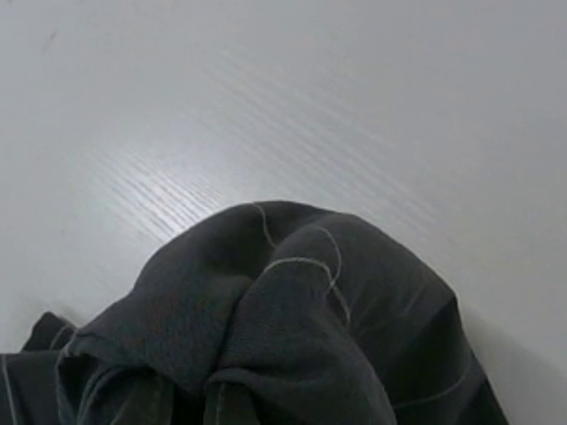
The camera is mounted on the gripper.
<question>Is the surface at (421,25) or is the surface at (183,267) the farther one from the camera?</question>
<answer>I'd go with the surface at (421,25).</answer>
<question>Depth estimate for the surface at (6,339), please. Roughly is fine.</question>
<answer>Roughly 0.42 m from the viewpoint.</answer>
<question>Depth of the surface at (260,358) from the viewer? Roughly is fine.</question>
<answer>It's roughly 0.13 m from the lens.</answer>
<question>What's the depth of the surface at (40,330) in this frame? Roughly is fine.</question>
<answer>Maybe 0.41 m.</answer>
<question>Depth estimate for the surface at (161,113), please. Roughly is fine.</question>
<answer>The depth is 0.43 m.</answer>
<question>What's the camera's distance to the surface at (460,185)? Roughly is fine.</question>
<answer>Somewhere near 0.38 m.</answer>
